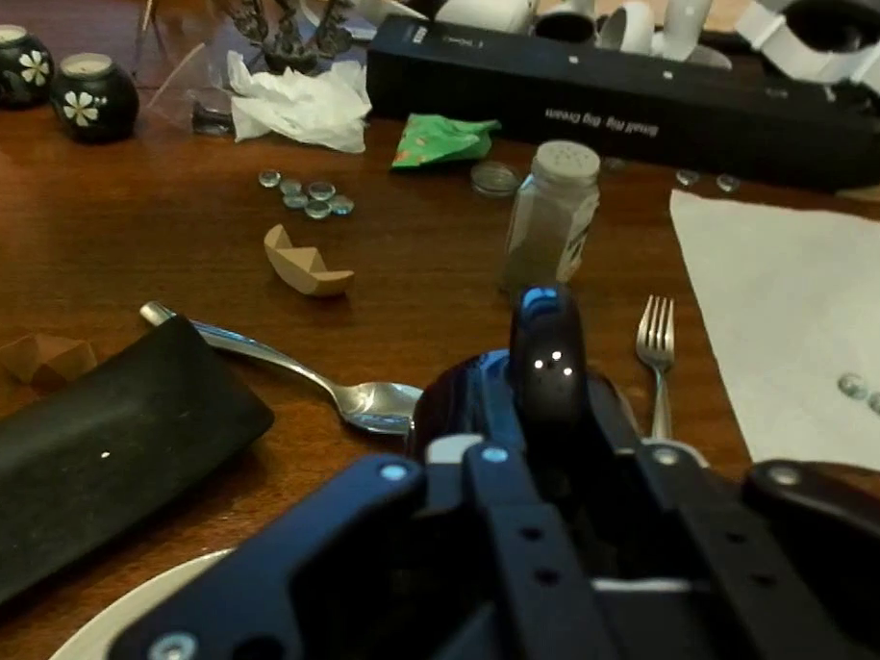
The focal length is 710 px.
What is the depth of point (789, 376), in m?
0.464
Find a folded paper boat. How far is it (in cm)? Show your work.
Pixel: (306, 269)
Opposite edges: (264, 241), (344, 293)
Size in pixels = √((344 − 264)² + (293 − 241)²) = 95 px
True size ≈ 6.5 cm
Distance from the camera = focal length × true size / size in pixels = 710 × 6.5 / 95 = 48.6 cm
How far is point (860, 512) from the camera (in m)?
0.109
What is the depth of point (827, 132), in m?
0.597
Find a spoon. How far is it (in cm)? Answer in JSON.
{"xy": [379, 405], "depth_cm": 40.8}
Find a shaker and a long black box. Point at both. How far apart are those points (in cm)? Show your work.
Shaker: pixel (555, 216), depth ≈ 44.5 cm
Long black box: pixel (615, 112), depth ≈ 61.9 cm
Difference in the image plane ≈ 15.3 cm
Depth difference = 61.9 − 44.5 = 17.4 cm
Distance = √(difference in the image plane² + depth difference²) = √(15.3² + 17.4²) = 23.2 cm
